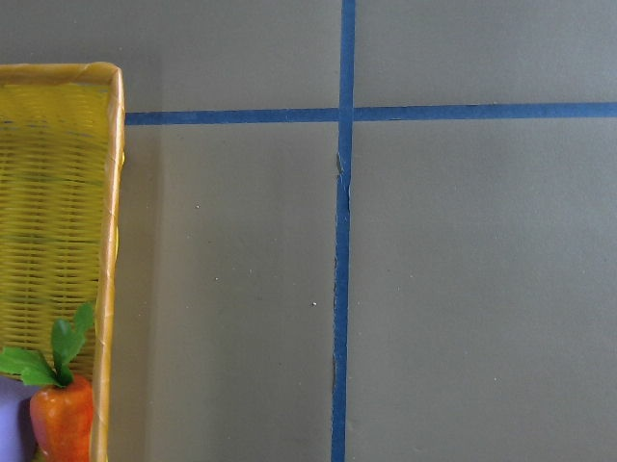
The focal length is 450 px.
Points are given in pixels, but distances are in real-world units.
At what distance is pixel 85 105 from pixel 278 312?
0.20 m

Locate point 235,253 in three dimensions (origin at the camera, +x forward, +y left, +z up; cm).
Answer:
(34.1, 5.7, -1.8)

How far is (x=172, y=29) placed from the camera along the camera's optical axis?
0.35m

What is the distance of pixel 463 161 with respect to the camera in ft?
1.04

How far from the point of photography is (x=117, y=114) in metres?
0.29

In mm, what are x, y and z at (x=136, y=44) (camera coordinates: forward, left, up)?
(353, 137, 147)

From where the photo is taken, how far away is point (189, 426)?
34.6cm

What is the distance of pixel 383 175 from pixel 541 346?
16.3cm

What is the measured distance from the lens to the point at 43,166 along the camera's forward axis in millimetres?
356

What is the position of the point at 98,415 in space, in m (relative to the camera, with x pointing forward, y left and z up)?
(0.289, 0.137, -0.121)

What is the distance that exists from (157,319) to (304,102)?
20.2cm

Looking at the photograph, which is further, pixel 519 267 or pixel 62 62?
pixel 62 62

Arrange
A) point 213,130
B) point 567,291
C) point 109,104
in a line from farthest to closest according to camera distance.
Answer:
point 213,130, point 567,291, point 109,104

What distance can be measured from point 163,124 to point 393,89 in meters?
0.18

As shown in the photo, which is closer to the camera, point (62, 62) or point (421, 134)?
point (421, 134)

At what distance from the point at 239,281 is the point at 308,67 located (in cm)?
17.0

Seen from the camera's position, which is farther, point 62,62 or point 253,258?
point 62,62

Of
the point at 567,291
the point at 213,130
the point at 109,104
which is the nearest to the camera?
the point at 109,104

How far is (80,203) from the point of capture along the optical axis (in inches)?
13.82

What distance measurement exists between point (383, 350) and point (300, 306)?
6.9cm

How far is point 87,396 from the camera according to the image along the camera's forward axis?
1.068 feet

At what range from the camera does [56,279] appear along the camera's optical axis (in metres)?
0.35

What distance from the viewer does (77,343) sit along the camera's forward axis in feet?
1.05
